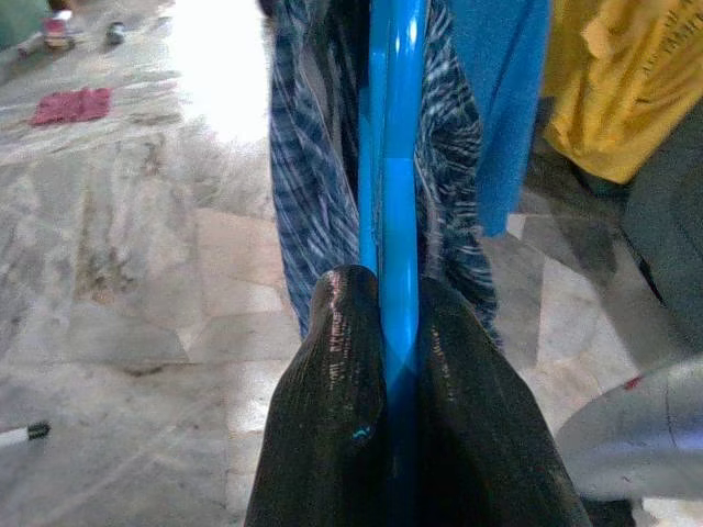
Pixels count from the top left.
From where this photo was taken, how far away is the blue bar at [395, 187]? Use mm. Leave out the unit.
86

What is the distance between the blue bar at [395, 187] and point [3, 209], measured point to point? Use mm. Leave out the unit.
1529

Find how much deeper point [633, 205] is than point [187, 511] in this image. Use mm. Leave out the unit.
297

how far is point [247, 204] from point [100, 427] in real life
Use mm. Leave out the unit.
647

What distance is point [247, 204] from the camera at? Use mm. Leave out the unit.
1238

Can you see whether point [3, 209] or point [100, 427] is farther from the camera?
point [3, 209]

Along the viewing direction, how far away is point [164, 226]? Use mm. Leave out the unit.
1180

